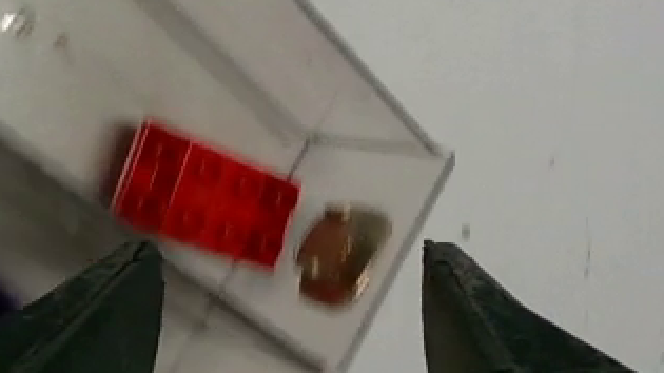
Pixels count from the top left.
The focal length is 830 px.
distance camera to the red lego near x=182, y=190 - 9.8in
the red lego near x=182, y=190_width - 1.2in
